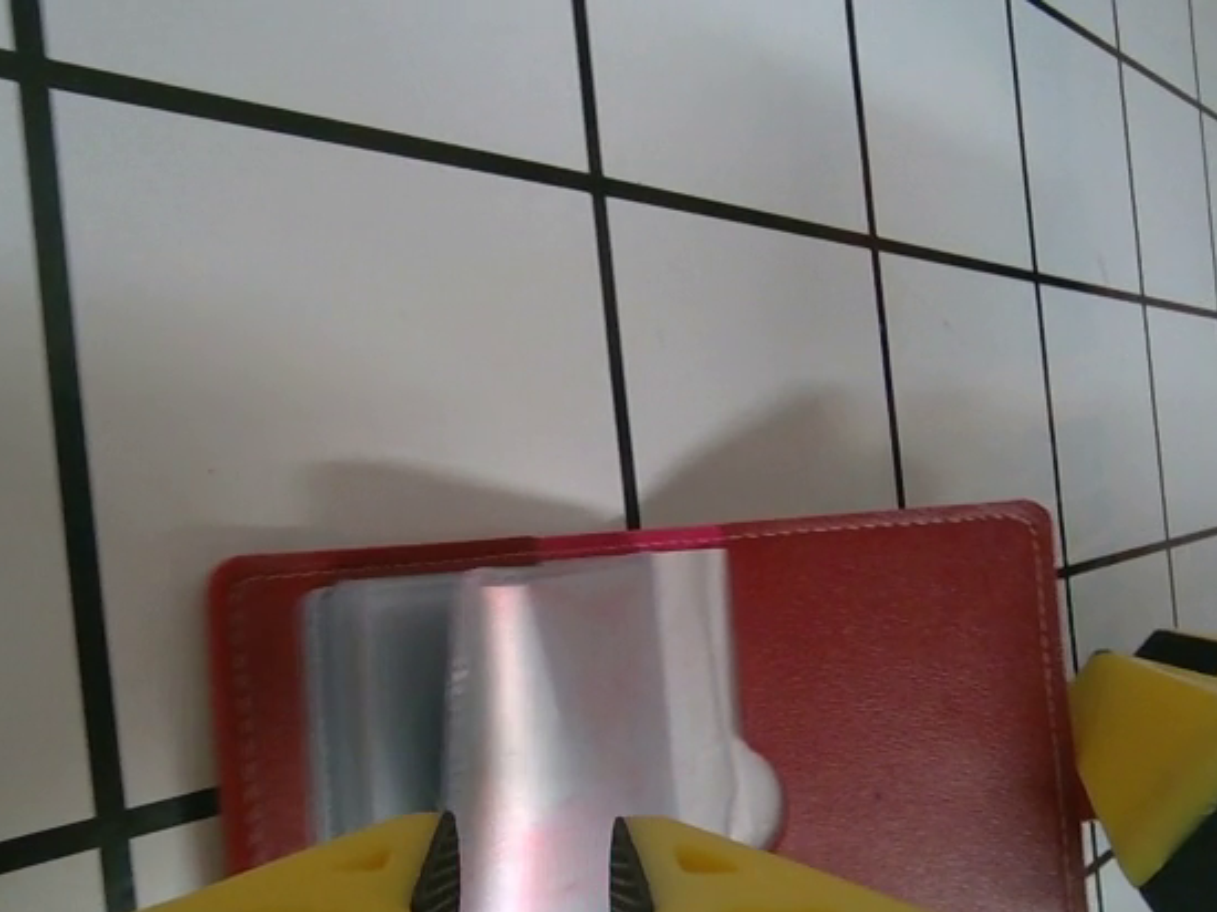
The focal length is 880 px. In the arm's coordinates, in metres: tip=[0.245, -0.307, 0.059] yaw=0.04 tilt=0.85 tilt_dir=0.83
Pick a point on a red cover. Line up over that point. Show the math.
Red cover: at (903, 691)
Where the gripper would land: (341, 791)
Offset right in the image: about 0.098 m
Offset up in the image: about 0.012 m
Image right, in the arm's axes = (cos(yaw), sin(yaw)) = (cos(0.04), sin(0.04)) = (0.999, 0.040)
Image up, in the arm's axes = (-sin(yaw), cos(yaw)) = (-0.040, 0.999)
Move = offset right * image right + offset up * image up = 0.098 * (0.999, 0.040) + 0.012 * (-0.040, 0.999) = (0.097, 0.016) m
Goal = tip + move = (0.245, -0.307) + (0.097, 0.016) = (0.342, -0.291) m
Length of the move = sqrt(0.097^2 + 0.016^2) = 0.098 m
Lined up already (within 0.02 m)? 0.098 >= 0.02, so no
